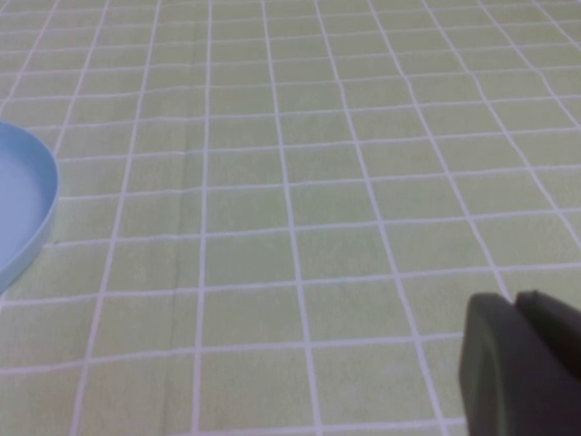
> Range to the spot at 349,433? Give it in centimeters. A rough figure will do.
26 cm from the camera.
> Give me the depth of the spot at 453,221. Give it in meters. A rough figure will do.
Roughly 0.36 m.
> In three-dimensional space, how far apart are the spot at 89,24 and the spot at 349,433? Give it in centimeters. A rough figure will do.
About 47 cm apart.
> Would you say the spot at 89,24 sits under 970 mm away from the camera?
yes
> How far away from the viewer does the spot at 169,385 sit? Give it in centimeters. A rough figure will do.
Approximately 28 cm.
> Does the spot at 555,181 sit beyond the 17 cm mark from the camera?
yes
